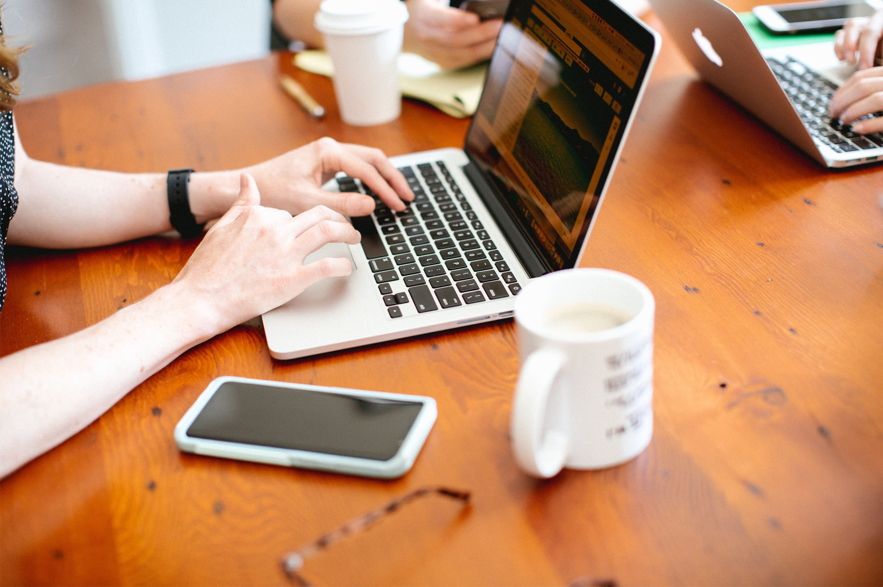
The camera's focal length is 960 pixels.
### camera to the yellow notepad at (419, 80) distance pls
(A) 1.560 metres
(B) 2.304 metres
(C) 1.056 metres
(C)

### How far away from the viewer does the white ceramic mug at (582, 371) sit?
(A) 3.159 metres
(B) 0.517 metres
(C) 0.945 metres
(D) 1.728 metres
(B)

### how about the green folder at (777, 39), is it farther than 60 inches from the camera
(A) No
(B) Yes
(A)

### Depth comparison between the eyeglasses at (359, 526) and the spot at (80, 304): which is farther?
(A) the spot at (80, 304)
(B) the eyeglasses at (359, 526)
(A)

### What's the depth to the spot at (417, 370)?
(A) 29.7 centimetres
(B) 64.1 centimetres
(B)

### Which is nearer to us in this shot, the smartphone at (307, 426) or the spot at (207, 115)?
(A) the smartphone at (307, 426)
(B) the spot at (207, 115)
(A)

